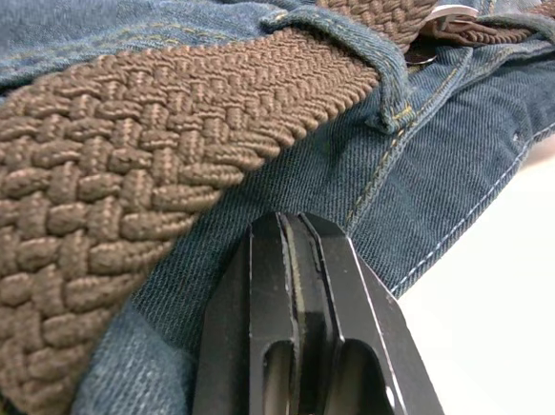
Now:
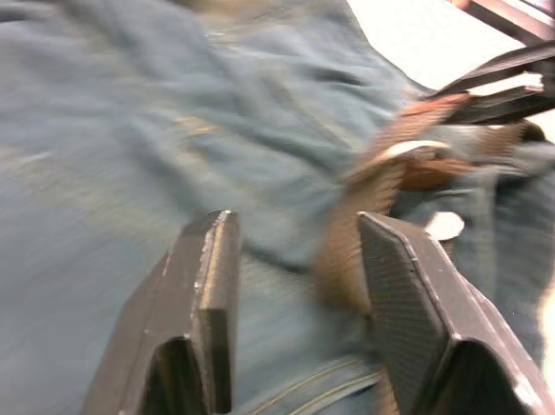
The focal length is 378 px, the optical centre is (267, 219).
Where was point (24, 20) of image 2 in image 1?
out of view
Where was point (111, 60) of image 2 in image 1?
out of view
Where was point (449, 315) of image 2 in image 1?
on the gripper
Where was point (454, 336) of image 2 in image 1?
on the gripper
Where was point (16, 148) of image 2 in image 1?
out of view
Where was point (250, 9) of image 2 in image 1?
out of view
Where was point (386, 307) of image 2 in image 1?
on the gripper
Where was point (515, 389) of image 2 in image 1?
on the gripper
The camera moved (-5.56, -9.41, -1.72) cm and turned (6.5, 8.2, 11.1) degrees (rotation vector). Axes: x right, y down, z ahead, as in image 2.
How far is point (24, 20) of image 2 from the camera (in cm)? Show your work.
Same point in image 1: out of view, so can't triangulate
Depth: about 22.1 cm
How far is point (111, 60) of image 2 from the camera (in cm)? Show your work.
Same point in image 1: out of view, so can't triangulate
Depth: about 22.2 cm
